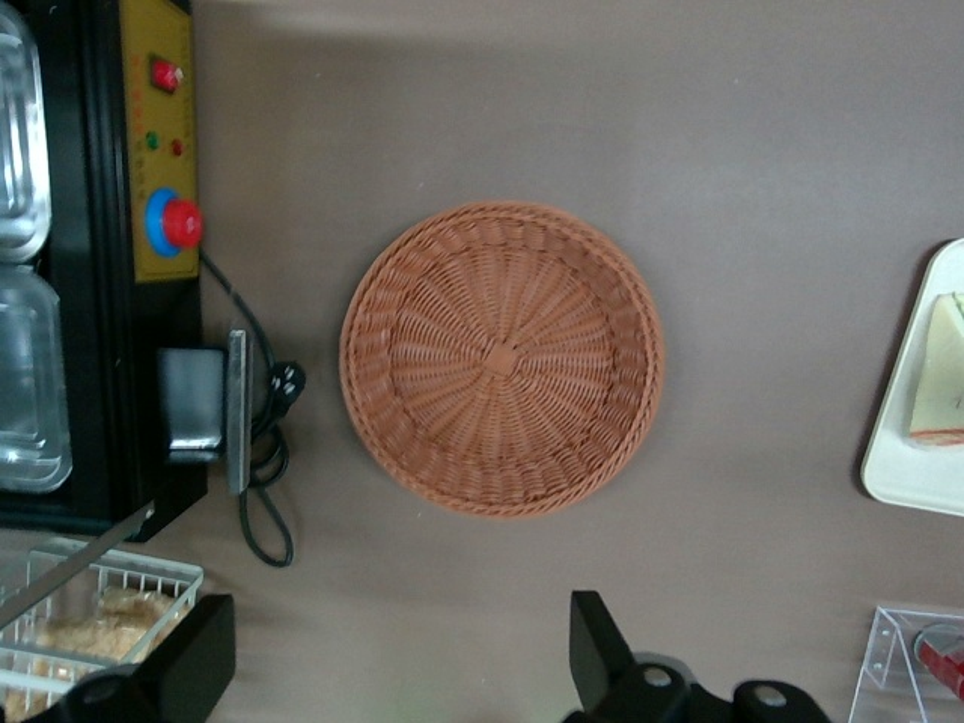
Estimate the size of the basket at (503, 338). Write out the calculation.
Physical span ≈ 29.2 cm
Edges: (341, 359), (663, 359)
Span in pixels = 663 - 341 = 322 px
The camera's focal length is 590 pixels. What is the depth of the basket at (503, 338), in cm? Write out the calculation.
Distance = focal length · physical span / span in pixels = 590 · 29.2 / 322 = 53.5 cm
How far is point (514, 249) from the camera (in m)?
0.552
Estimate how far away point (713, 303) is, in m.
0.561
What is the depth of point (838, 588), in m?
0.608
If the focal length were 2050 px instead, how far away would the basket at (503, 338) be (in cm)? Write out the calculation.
Distance = focal length · physical span / span in pixels = 2050 · 29.2 / 322 = 185.9 cm
